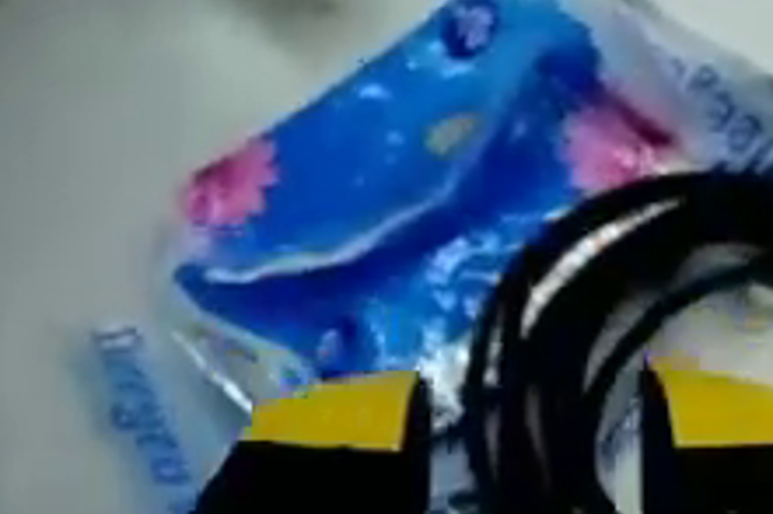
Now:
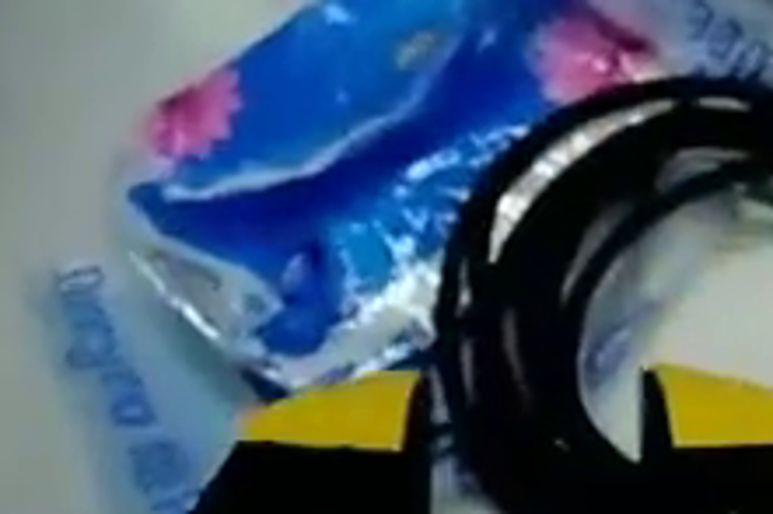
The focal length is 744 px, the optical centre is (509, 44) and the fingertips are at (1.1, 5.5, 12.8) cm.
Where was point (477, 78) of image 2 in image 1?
[509, 168]
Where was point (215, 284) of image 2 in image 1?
[253, 360]
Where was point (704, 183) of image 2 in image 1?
[724, 278]
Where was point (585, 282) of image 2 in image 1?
[607, 372]
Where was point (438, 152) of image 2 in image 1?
[471, 239]
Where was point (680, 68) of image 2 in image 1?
[701, 162]
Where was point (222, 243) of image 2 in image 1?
[260, 320]
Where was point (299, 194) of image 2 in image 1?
[336, 277]
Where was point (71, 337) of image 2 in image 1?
[109, 398]
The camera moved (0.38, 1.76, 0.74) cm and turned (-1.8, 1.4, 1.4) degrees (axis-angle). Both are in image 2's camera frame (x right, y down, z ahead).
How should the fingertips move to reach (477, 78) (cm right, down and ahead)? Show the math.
Same point in image 1: (509, 168)
Lens distortion: small
With the camera's turn undone = (509, 168) rotated by (1.8, -1.4, -1.4) degrees = (494, 144)
Parallax in y = 144 − 78 = 66 px
Pixels from centre = 144 − 44 = 100 px
Depth = (focal length × move down − pixels from centre × move ahead) ÷ parallax = (744 × 1.76 − 100 × 0.74) ÷ 66 = (1309.44 − 74) ÷ 66 = 1235.44 ÷ 66 = 18.7 cm
Right of the camera = (x − centre x) × depth ÷ focal length = (477 − 509) × 18.7 ÷ 744 = -0.8 cm
Down from the camera = (y − centre y) × depth ÷ focal length = (78 − 44) × 18.7 ÷ 744 = 0.9 cm
From the fingertips = (right, down, depth) − fingertips = (-0.8, 0.9, 18.7) − (1.1, 5.5, 12.8) = (-1.9, -4.6, 5.9) cm
Between the fingers? no
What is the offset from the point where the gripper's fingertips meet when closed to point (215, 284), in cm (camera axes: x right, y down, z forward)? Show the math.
Same point in image 1: (253, 360)
Lens distortion: too large to triangulate
Depth by eye ≈ 14.7 cm
Right of the camera ≈ -6.4 cm
Down from the camera ≈ 5.3 cm
From the fingertips = (right, down, depth) − fingertips = (-6.4, 5.3, 14.7) − (1.1, 5.5, 12.8) = (-7.5, -0.2, 1.9) cm
Between the fingers? no
